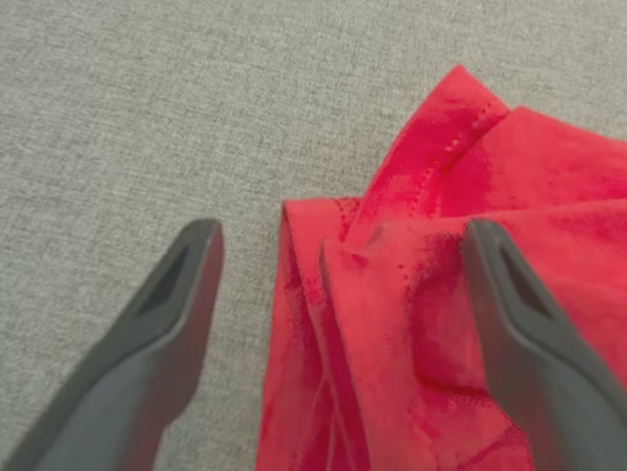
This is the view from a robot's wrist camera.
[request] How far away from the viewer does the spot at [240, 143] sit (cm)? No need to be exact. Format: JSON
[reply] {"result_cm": 17}
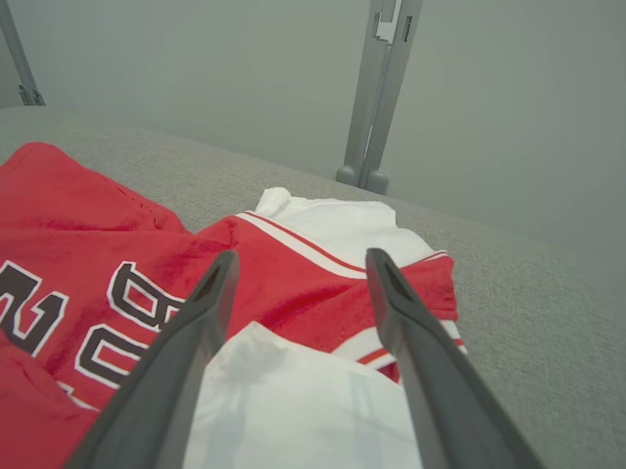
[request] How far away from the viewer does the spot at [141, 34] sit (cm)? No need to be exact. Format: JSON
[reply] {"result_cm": 67}
